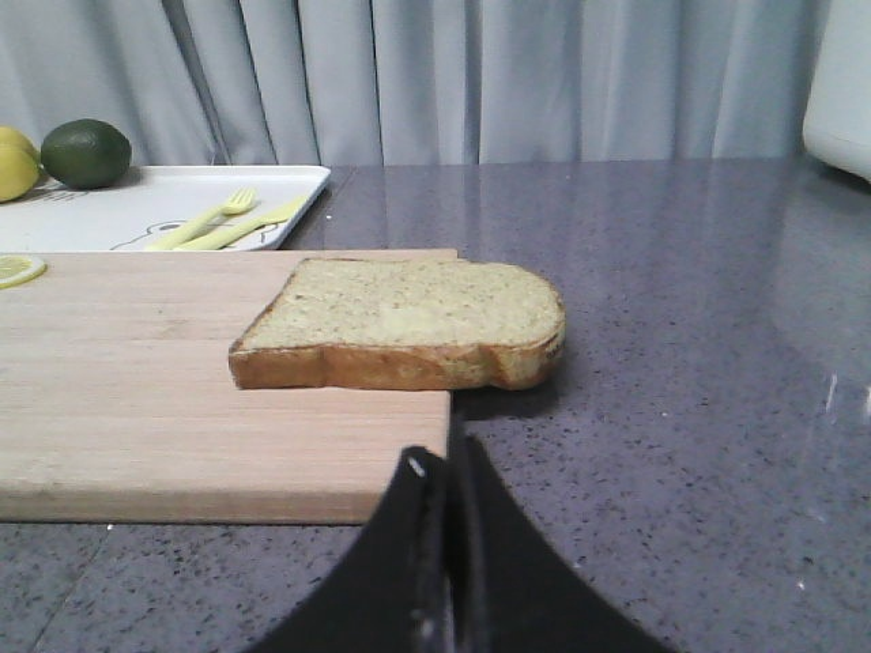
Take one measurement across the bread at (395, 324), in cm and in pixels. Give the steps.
Real size ≈ 13.8 cm
Edges: (254, 323), (564, 326)
Size in pixels = √((564 − 254)² + (326 − 323)²) = 310 px
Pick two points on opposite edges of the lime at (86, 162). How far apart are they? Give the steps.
Real size ≈ 6.5 cm
Edges: (86, 119), (86, 188)
Size in pixels = 188 − 119 = 69 px
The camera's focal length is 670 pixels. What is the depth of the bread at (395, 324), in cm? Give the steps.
Distance = focal length × real size / size in pixels = 670 × 13.8 / 310 = 29.8 cm
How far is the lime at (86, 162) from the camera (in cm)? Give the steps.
Distance = focal length × real size / size in pixels = 670 × 6.5 / 69 = 63.1 cm
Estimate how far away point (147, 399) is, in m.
0.280
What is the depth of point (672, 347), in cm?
34.4
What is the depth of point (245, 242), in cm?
50.3
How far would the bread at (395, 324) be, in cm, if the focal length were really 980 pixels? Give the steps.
Distance = focal length × real size / size in pixels = 980 × 13.8 / 310 = 43.6 cm
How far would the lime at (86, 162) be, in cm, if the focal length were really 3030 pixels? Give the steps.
Distance = focal length × real size / size in pixels = 3030 × 6.5 / 69 = 285.4 cm
